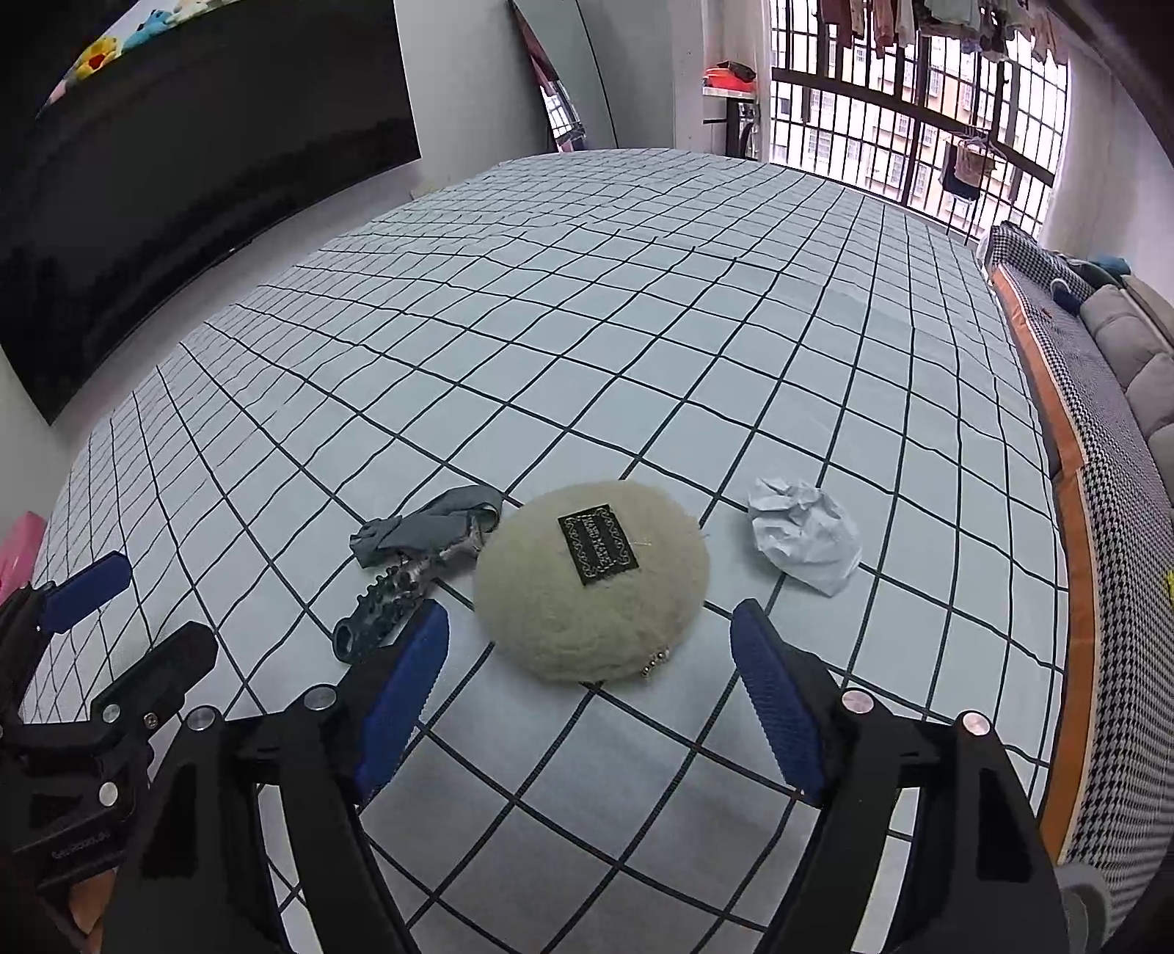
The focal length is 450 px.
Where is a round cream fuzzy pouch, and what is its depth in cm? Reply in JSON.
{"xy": [591, 581], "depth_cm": 11.9}
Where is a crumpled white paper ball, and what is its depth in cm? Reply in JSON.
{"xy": [805, 541], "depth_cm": 14.7}
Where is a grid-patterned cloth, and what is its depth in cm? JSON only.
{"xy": [587, 330], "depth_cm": 26.8}
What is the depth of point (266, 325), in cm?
34.8
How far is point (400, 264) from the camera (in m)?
0.381
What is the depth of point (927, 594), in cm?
14.8
